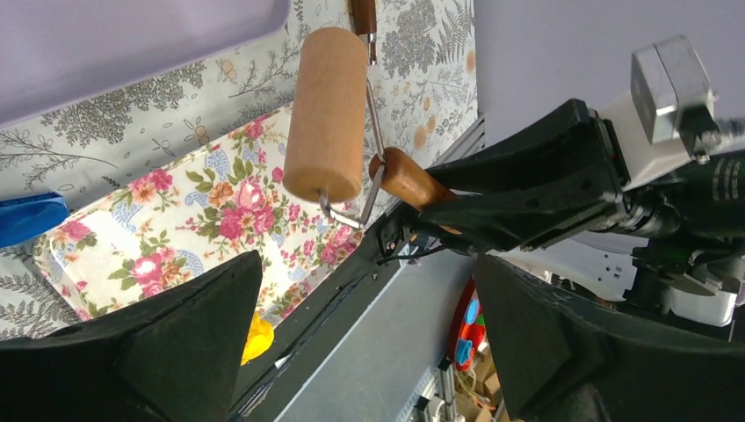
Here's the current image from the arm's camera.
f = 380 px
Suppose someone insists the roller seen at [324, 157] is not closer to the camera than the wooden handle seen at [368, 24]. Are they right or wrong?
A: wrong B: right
A: wrong
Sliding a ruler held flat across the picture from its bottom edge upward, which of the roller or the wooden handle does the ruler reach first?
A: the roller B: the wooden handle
A: the roller
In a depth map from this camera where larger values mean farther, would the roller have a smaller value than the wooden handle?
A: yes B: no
A: yes
